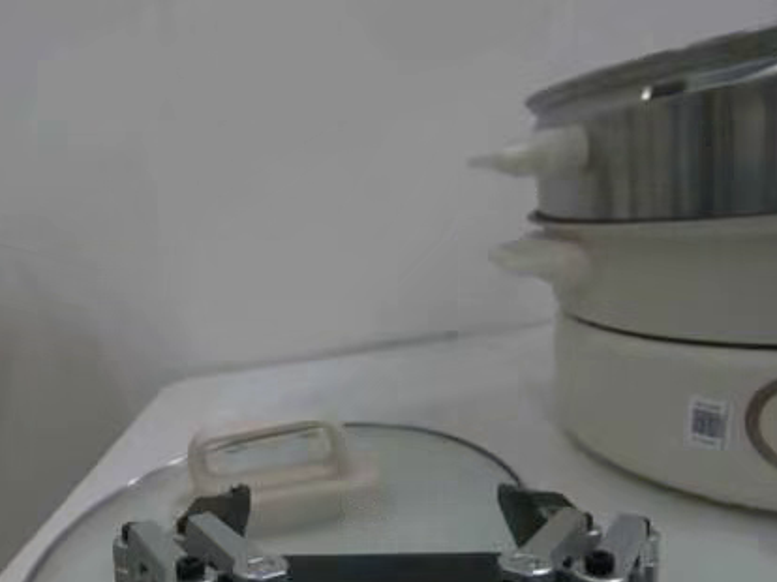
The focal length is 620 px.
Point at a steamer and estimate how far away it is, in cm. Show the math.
Location: (751, 355)
Opposite edges: (704, 42), (704, 498)
Size in pixels = 498 - 42 = 456 px
Real size ≈ 20.5 cm
Depth = focal length · real size / size in pixels = 620 · 20.5 / 456 = 27.9 cm
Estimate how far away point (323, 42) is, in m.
0.63
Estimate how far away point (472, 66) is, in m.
0.64
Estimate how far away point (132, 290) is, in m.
0.71
